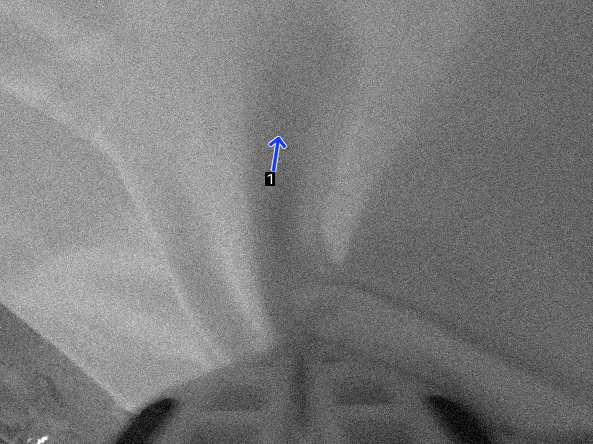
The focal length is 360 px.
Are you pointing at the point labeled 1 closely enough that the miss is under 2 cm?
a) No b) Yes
a
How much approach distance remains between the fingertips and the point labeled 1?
2.1 cm
